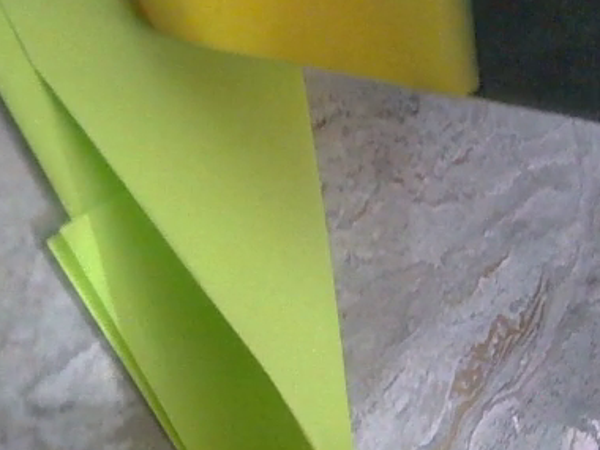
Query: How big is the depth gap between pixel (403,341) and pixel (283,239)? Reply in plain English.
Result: Depth difference is 2.8 cm.
